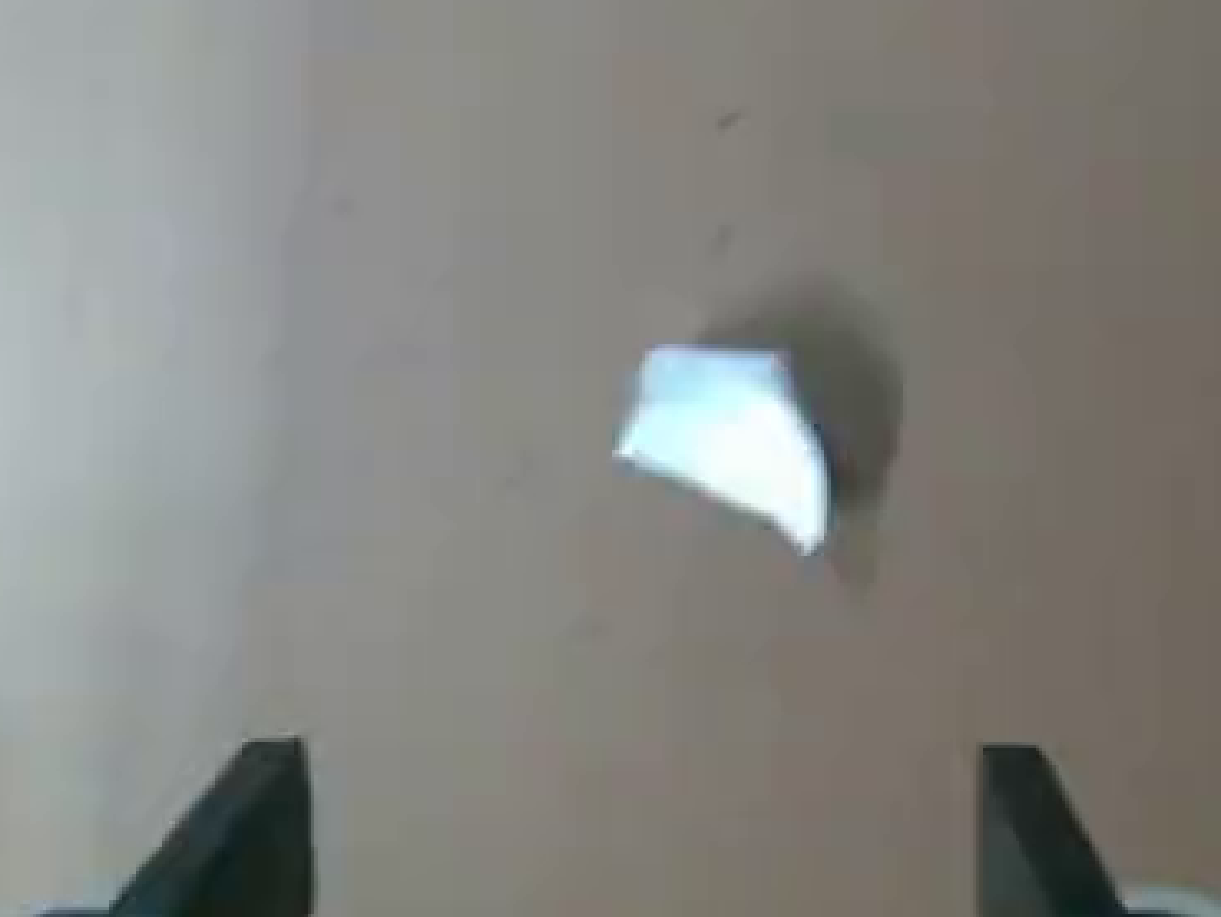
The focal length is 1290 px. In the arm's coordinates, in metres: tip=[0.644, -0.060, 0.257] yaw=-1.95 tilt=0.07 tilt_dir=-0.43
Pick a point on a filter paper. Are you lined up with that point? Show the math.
Filter paper: pixel (726, 441)
Going straight down, the gripper lands at: (695, 461)
Offset right in the picture: about 0.009 m
Offset up in the picture: about 0.006 m
Picture right, in the arm's axes = (cos(yaw), sin(yaw)) = (cos(-1.95), sin(-1.95)) = (-0.370, -0.929)
Picture up, in the arm's axes = (-sin(yaw), cos(yaw)) = (0.929, -0.370)
Move = offset right * picture right + offset up * picture up = 0.009 * (-0.370, -0.929) + 0.006 * (0.929, -0.370) = (0.002, -0.011) m
Target = tip + move = (0.644, -0.060) + (0.002, -0.011) = (0.646, -0.071) m
Distance to move = sqrt(0.002^2 + (-0.011)^2) = 0.011 m
Lined up (within 0.02 m)? 0.011 < 0.02, so yes
